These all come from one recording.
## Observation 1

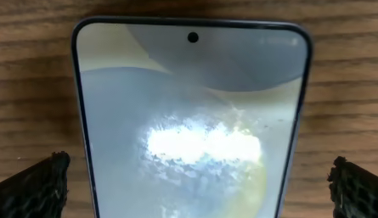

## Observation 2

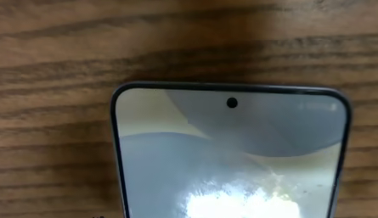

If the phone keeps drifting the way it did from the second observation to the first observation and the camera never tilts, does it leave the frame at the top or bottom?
top

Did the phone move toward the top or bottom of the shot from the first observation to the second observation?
bottom

